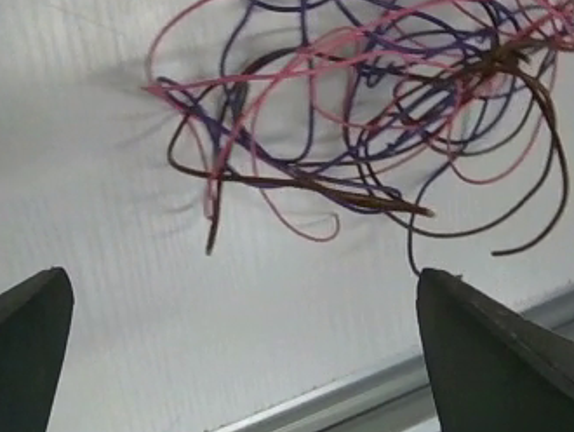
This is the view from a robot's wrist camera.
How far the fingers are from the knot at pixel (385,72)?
15 cm
